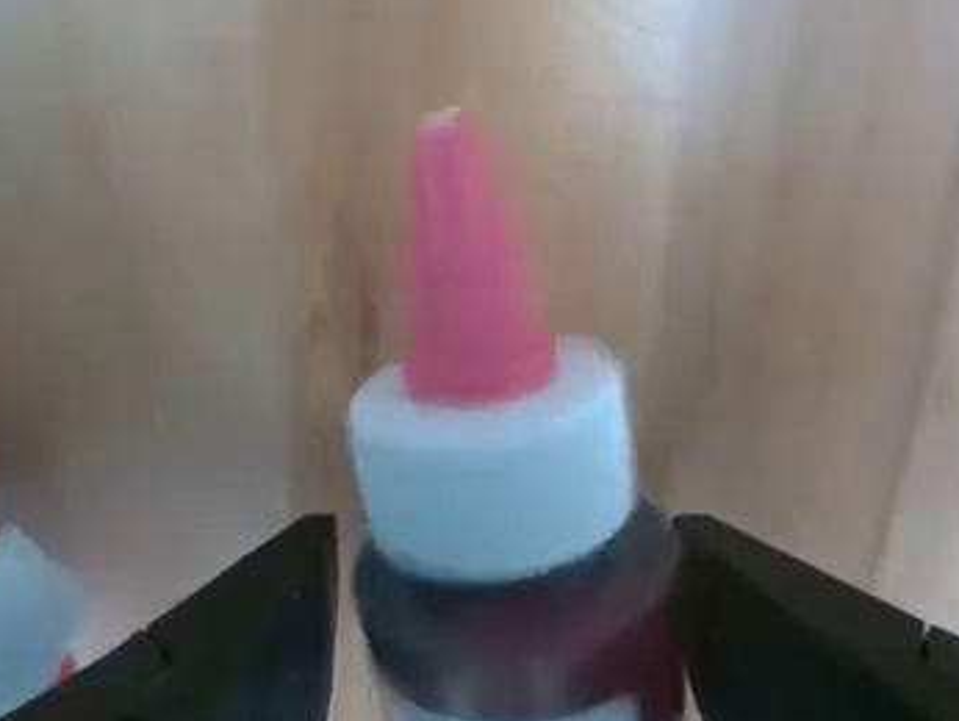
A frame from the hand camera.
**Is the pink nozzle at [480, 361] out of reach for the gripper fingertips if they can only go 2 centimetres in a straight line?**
yep

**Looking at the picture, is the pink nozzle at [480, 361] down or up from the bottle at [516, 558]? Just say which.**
up

